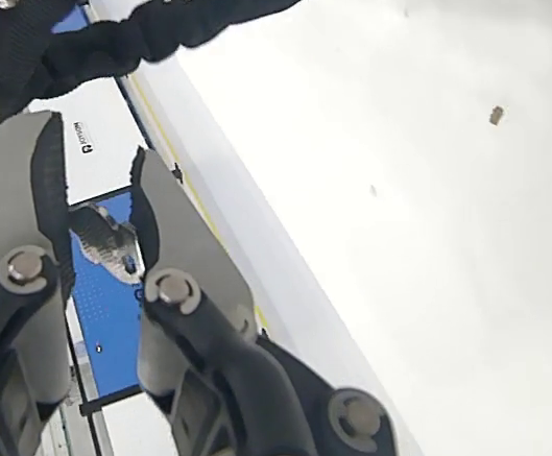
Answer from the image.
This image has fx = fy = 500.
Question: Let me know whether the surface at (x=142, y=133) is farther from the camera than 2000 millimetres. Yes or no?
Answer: Yes

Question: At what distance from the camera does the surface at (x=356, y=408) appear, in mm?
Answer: 86

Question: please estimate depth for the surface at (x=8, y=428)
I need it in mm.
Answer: 73

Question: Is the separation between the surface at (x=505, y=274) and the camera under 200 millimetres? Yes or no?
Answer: No

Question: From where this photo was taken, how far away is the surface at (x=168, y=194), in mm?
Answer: 116

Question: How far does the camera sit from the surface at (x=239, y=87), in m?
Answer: 0.573

